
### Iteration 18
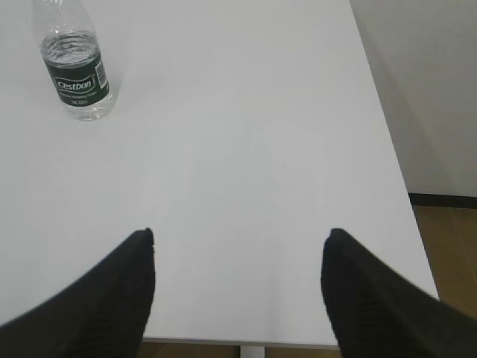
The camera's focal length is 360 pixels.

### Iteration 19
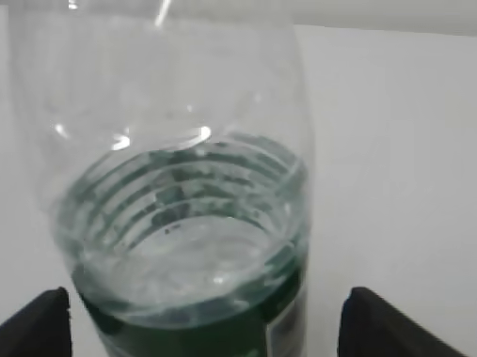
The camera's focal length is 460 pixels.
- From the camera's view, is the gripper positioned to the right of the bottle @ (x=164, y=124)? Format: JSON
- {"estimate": true}
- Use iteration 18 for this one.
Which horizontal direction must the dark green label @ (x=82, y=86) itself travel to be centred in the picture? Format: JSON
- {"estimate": "right"}
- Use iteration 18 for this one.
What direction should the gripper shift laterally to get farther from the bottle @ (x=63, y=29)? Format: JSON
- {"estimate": "right"}
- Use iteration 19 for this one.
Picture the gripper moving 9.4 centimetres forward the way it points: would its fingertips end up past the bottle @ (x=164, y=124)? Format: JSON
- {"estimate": false}
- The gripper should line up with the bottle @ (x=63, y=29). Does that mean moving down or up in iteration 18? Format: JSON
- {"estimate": "up"}
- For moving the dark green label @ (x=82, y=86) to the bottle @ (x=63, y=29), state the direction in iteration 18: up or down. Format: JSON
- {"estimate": "up"}
